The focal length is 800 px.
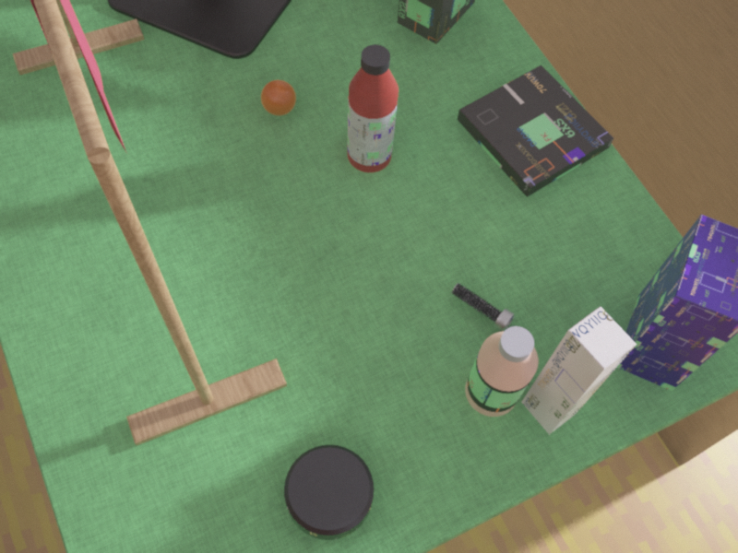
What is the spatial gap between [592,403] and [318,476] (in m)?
0.298

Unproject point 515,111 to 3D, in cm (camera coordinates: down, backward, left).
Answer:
(-20.3, -98.7, -17.9)

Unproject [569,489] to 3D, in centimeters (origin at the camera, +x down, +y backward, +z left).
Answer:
(46.3, -174.5, -43.5)

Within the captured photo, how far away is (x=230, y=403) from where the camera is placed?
81.5 centimetres

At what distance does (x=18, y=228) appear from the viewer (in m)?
0.912

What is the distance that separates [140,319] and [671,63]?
3.065 feet

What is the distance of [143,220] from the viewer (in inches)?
36.32

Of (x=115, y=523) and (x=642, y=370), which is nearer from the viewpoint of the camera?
(x=115, y=523)

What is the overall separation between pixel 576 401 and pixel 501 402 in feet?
0.273

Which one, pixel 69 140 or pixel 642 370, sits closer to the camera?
pixel 642 370

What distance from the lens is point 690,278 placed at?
0.714m

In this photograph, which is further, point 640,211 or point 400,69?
point 400,69

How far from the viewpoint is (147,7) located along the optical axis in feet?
3.471

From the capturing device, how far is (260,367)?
2.736 feet

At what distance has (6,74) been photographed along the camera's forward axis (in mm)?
1012

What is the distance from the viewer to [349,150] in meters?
0.952

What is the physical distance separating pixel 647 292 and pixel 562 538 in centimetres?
100.7
